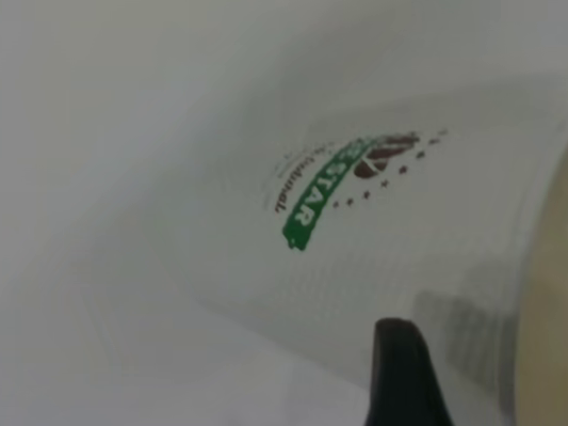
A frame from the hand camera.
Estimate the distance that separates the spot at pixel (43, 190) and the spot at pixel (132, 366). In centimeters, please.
My estimate is 9.9 centimeters.
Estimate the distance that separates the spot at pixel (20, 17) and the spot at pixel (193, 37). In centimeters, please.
My estimate is 11.0 centimeters.
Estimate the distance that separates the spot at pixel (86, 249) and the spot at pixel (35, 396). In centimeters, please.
My estimate is 9.4 centimeters.
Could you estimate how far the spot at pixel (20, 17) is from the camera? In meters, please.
0.322 meters, roughly.
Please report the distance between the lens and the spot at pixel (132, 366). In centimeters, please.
Depth: 30.6 centimeters.
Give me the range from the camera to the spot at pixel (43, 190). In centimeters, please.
It's 32.8 centimeters away.
